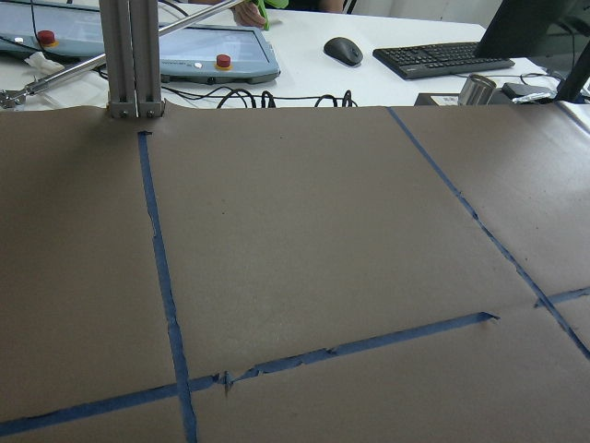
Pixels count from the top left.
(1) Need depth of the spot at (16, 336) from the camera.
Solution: 13.4 in.
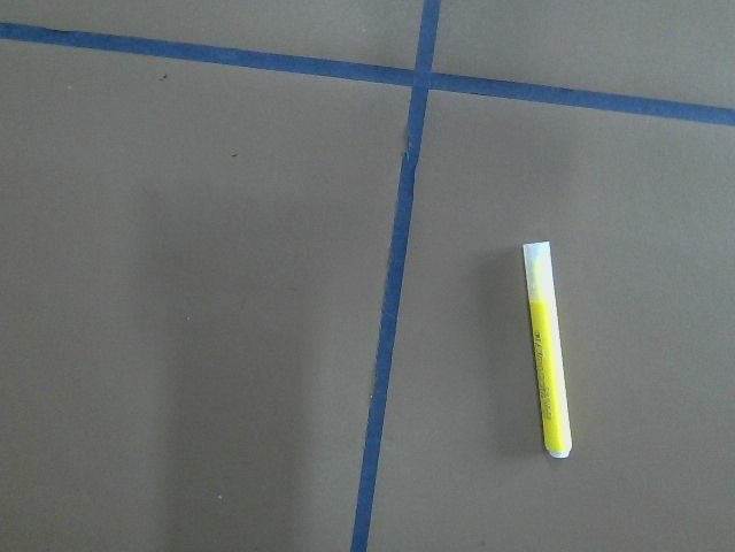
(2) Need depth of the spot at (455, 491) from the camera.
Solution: 13.3 in.
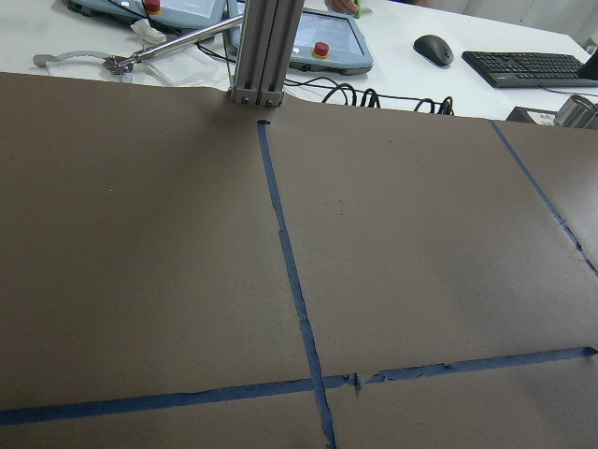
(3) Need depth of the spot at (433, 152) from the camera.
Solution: 24.4 in.
